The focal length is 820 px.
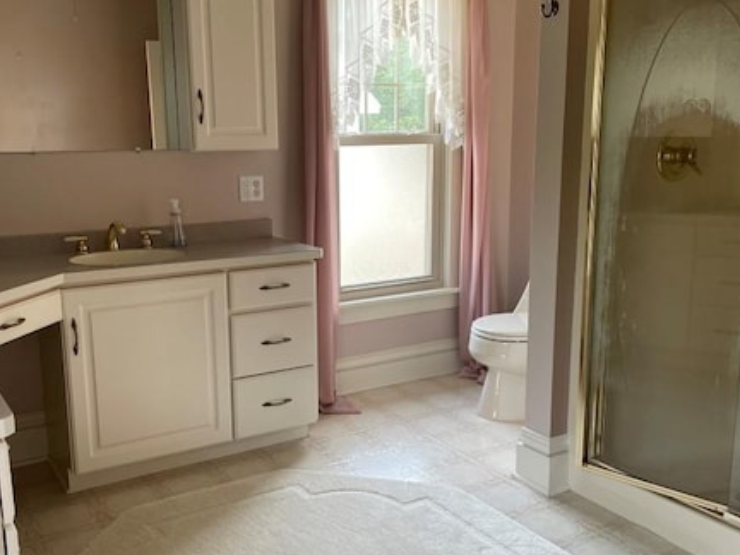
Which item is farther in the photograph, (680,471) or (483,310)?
(483,310)

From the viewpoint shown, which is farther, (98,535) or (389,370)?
(389,370)

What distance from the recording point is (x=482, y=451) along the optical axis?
3277 millimetres

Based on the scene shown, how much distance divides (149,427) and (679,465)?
5.96ft

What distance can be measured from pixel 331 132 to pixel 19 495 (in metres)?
1.92

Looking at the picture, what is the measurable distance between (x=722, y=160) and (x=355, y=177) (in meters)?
1.84

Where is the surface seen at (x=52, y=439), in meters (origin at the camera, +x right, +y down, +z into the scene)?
(-1.21, 0.62, 3.07)

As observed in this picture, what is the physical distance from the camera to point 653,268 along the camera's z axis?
2.69m

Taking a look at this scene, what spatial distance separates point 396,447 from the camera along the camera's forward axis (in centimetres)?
331

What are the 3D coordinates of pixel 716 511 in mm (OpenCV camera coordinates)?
(1018, 687, 2403)

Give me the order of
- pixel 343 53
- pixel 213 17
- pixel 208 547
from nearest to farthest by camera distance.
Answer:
pixel 208 547, pixel 213 17, pixel 343 53

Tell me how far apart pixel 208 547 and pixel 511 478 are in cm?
114

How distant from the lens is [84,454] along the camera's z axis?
9.21 ft

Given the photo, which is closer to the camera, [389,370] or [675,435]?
[675,435]

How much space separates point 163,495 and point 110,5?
1.83m

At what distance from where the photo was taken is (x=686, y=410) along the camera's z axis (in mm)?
2651

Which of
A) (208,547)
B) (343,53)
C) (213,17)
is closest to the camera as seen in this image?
(208,547)

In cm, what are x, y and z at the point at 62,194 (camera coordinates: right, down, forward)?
(-119, -32, 314)

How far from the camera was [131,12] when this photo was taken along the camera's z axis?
10.3 ft

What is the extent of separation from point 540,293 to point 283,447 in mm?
1226

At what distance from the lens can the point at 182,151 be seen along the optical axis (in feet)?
11.0

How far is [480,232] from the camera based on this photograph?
413 cm

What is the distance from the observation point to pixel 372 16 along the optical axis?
12.2ft
